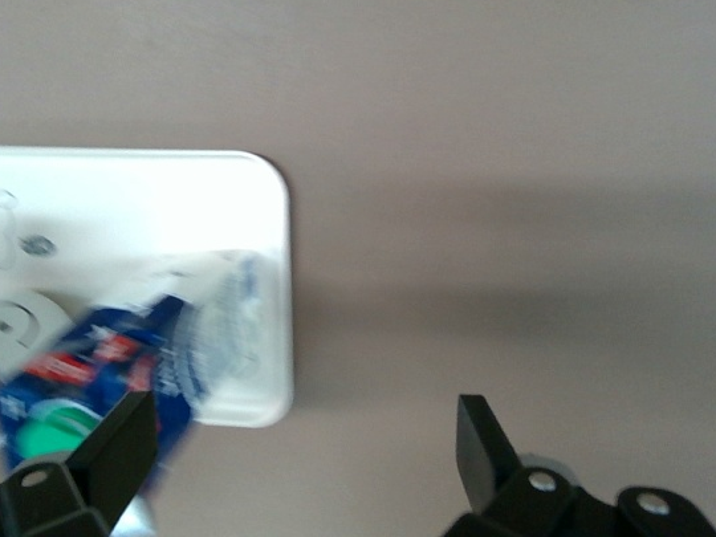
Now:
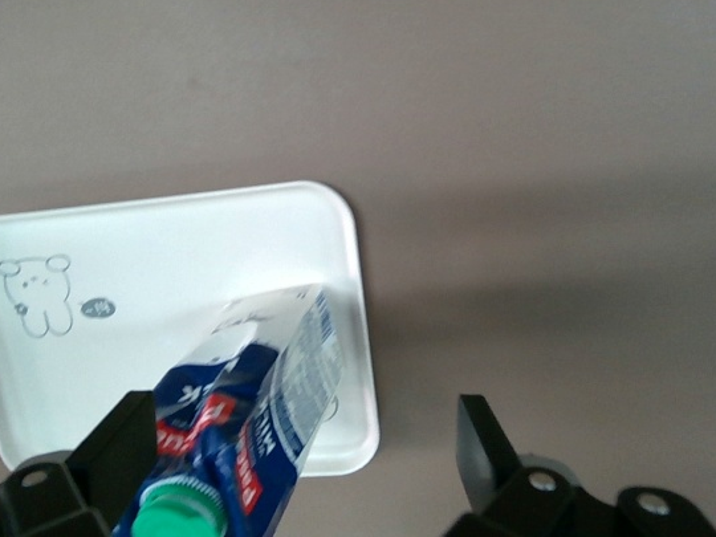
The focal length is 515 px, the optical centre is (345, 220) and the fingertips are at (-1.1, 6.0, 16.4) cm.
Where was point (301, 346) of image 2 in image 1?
[218, 304]
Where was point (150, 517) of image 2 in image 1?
[37, 431]
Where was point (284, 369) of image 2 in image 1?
[196, 322]
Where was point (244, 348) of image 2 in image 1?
[161, 298]
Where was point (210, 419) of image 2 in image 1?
[112, 357]
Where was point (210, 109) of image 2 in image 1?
[161, 70]
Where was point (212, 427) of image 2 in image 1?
[112, 364]
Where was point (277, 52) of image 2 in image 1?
[234, 25]
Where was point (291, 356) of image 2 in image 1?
[205, 311]
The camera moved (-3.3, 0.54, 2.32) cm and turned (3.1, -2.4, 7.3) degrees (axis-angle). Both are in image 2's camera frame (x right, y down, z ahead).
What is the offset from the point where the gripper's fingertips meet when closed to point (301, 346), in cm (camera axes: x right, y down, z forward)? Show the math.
Same point in image 1: (218, 304)
Lens distortion: small
With the camera's turn undone = (218, 304) rotated by (-3.1, 2.4, -7.3) degrees = (253, 346)
Shift in x = 253 − 301 = -48 px
Pixels from centre = 253 − 345 = -92 px
Depth = (focal length × move right − pixels from centre × move ahead) / shift = (515 × (-3.3) − (-92) × 2.32) / (-48) = (-1699.5 − (-213.44)) / (-48) = -1486.06 / (-48) = 31.0 cm
Right of the camera = (x − centre x) × depth / focal length = (301 − 345) × 31.0 / 515 = -2.6 cm
Down from the camera = (y − centre y) × depth / focal length = (346 − 220) × 31.0 / 515 = 7.6 cm
From the fingertips = (right, down, depth) − fingertips = (-2.6, 7.6, 31.0) − (-1.1, 6.0, 16.4) = (-1.5, 1.6, 14.6) cm
Would closing now pinch that exact spot? no
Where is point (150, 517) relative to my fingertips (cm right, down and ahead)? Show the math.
Same point in image 1: (37, 431)
Lens distortion: small
With the camera's turn undone = (37, 431) rotated by (-3.1, 2.4, -7.3) degrees = (89, 496)
Shift in x = 89 − 150 = -61 px
Pixels from centre = 89 − 345 = -256 px
Depth = (focal length × move right − pixels from centre × move ahead) / shift = (515 × (-3.3) − (-256) × 2.32) / (-61) = (-1699.5 − (-593.92)) / (-61) = -1105.58 / (-61) = 18.1 cm
Right of the camera = (x − centre x) × depth / focal length = (150 − 345) × 18.1 / 515 = -6.9 cm
Down from the camera = (y − centre y) × depth / focal length = (517 − 220) × 18.1 / 515 = 10.4 cm
From the fingertips = (right, down, depth) − fingertips = (-6.9, 10.4, 18.1) − (-1.1, 6.0, 16.4) = (-5.8, 4.4, 1.7) cm
Would closing now pinch that exact spot? no
